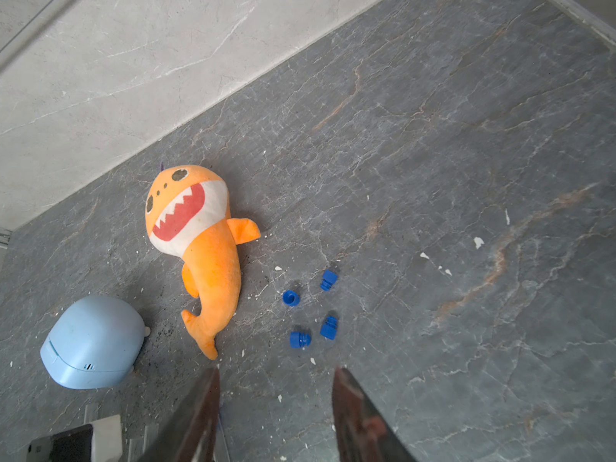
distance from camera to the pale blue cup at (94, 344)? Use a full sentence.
The pale blue cup at (94, 344) is at a depth of 0.271 meters.

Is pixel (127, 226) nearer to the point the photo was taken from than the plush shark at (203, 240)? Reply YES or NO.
NO.

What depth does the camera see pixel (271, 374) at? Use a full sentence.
The distance from the camera to pixel (271, 374) is 0.283 meters.

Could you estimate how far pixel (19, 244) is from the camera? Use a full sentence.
Pixel (19, 244) sits 0.559 meters from the camera.

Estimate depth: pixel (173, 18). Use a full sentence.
Pixel (173, 18) has a depth from the camera of 0.385 meters.

